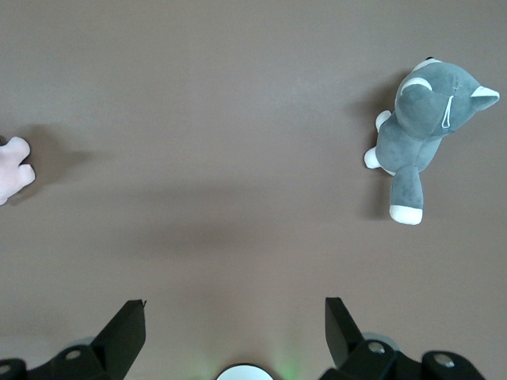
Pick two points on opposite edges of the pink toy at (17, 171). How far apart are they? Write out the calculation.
Real size ≈ 10.5 cm
Endpoints: (17, 137), (17, 191)
Size in pixels = 191 − 137 = 54 px
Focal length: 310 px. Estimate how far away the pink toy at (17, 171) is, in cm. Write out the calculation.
Depth = focal length × real size / size in pixels = 310 × 10.5 / 54 = 60.3 cm
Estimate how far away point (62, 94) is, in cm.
59.4
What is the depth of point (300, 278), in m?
0.66
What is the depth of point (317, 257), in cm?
64.6
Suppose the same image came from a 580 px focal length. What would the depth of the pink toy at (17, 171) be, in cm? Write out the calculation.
Depth = focal length × real size / size in pixels = 580 × 10.5 / 54 = 112.8 cm
